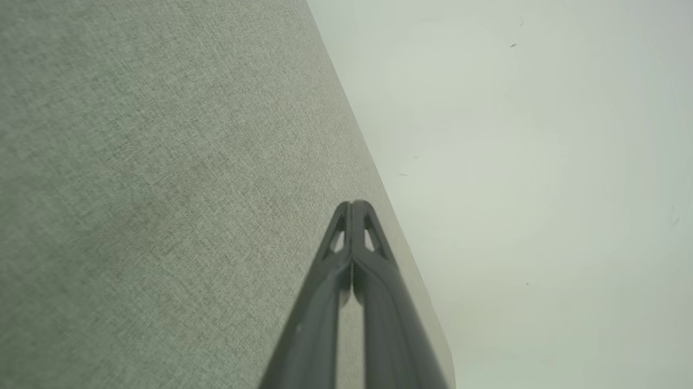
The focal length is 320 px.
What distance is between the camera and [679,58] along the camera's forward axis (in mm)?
426

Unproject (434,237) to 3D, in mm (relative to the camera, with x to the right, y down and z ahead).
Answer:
(206, 99, 729)

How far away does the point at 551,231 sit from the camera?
65.1 cm

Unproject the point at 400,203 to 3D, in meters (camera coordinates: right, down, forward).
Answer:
(0.120, 0.021, 0.700)

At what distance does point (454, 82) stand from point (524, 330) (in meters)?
0.666

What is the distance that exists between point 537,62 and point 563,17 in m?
0.074

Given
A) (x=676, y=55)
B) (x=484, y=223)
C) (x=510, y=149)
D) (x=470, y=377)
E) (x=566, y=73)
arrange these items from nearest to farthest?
(x=676, y=55) < (x=566, y=73) < (x=510, y=149) < (x=484, y=223) < (x=470, y=377)

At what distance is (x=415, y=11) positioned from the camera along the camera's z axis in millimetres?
522

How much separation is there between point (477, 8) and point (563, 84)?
20.1 centimetres

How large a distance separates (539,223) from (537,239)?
0.042 m

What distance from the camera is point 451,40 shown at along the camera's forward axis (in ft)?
1.759

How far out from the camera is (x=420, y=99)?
0.591m

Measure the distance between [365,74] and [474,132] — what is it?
0.767 feet

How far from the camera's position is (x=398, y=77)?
1.888ft

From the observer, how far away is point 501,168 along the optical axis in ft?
2.058

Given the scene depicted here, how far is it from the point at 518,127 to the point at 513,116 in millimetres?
25

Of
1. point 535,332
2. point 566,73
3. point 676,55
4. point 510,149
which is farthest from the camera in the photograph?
point 535,332

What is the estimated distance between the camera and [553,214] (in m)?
0.640

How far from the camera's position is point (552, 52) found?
519 mm

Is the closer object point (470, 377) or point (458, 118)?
point (458, 118)

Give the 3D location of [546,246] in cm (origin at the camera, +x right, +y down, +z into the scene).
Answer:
(43.6, 11.3, 67.2)

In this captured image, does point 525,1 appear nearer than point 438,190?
Yes

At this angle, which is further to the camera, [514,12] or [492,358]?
[492,358]
